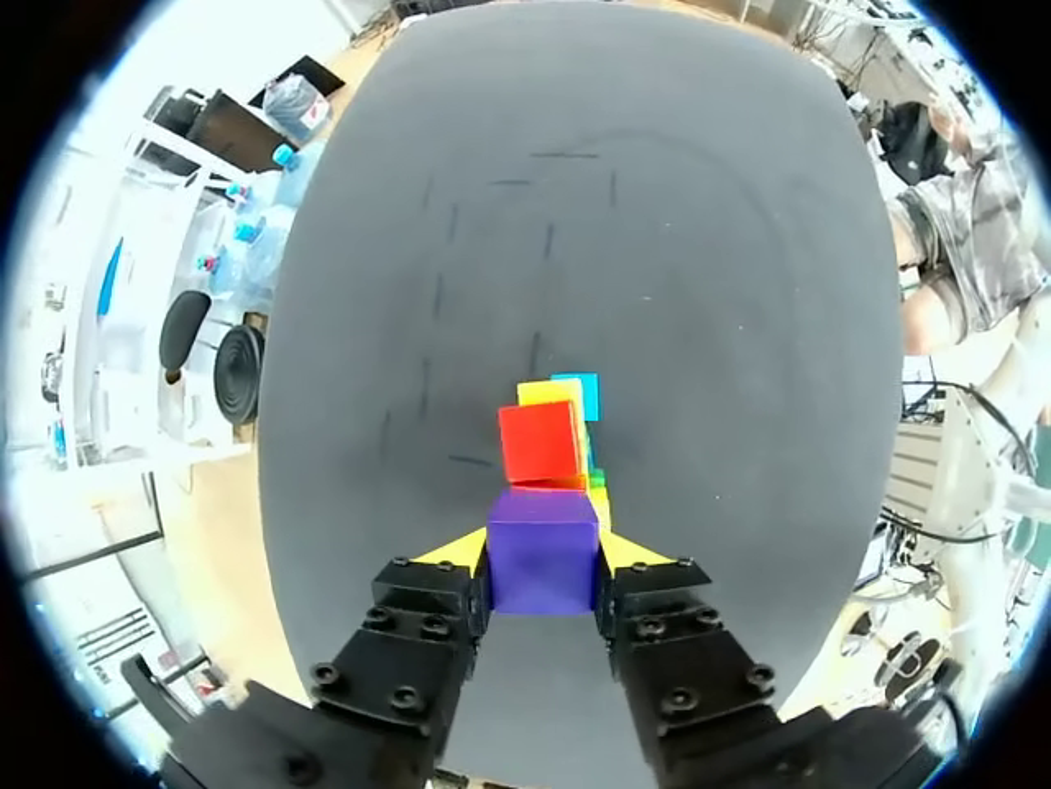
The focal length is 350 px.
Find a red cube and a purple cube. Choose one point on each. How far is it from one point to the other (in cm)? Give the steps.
Red cube: pixel (542, 444), depth ~ 13.6 cm
Purple cube: pixel (542, 549), depth ~ 9.5 cm
Difference across the image ~ 2.7 cm
Depth difference = 13.6 - 9.5 = 4.1 cm
Total distance = sqrt(difference across the image**2 + depth difference**2) = sqrt(2.7**2 + 4.1**2) = 4.9 cm
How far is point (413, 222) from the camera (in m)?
0.264
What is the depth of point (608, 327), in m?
0.247
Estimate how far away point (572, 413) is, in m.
0.134
